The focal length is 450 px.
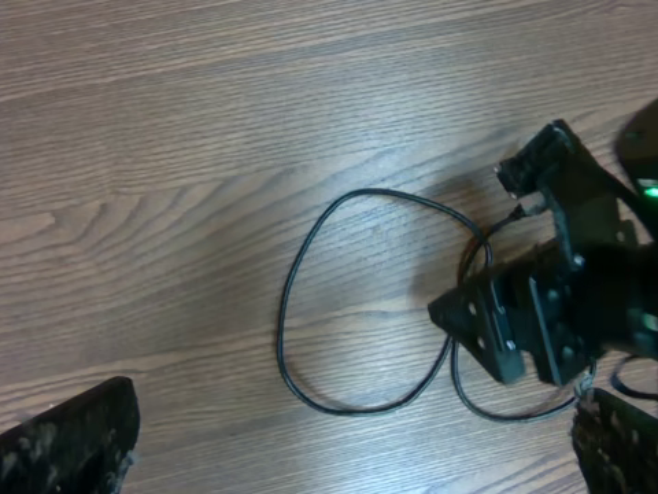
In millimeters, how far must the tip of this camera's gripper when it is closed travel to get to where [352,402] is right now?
287

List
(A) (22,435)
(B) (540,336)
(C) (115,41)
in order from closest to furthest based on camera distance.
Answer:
(A) (22,435), (B) (540,336), (C) (115,41)

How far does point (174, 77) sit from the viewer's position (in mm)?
355

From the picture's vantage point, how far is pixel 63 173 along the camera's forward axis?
0.356 m

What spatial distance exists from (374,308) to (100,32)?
0.301m

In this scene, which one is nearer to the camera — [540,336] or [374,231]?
[540,336]

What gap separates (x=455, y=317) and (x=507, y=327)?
0.049 m

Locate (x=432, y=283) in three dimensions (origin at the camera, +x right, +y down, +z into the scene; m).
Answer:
(0.086, 0.030, 0.363)

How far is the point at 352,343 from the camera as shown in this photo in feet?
1.194

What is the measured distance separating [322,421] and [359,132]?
23.7 cm

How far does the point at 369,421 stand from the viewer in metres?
0.366

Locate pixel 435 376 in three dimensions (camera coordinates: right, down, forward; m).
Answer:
(0.089, 0.108, 0.366)

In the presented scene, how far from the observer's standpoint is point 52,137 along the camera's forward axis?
355mm

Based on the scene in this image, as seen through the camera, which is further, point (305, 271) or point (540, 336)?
point (305, 271)

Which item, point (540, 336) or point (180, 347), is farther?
point (180, 347)

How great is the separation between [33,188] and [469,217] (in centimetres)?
34.2

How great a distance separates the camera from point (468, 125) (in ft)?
1.176

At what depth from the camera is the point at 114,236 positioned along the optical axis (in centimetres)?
35.8

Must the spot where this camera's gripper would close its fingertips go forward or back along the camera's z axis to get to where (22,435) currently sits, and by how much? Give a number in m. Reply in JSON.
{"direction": "back", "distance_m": 0.025}

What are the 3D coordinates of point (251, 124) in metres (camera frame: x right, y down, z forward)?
(-0.060, -0.097, 0.357)

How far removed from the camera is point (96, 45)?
35.3cm

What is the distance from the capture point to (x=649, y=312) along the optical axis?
189 mm

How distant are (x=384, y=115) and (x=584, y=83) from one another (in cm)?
17.4

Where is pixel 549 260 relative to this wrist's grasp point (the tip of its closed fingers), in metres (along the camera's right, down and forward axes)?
(0.110, -0.027, 0.132)

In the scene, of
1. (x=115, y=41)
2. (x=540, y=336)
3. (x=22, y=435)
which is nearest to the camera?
(x=22, y=435)

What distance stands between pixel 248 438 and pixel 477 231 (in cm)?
25.1

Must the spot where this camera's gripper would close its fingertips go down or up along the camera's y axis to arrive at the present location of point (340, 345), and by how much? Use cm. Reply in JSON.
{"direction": "down", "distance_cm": 4.6}
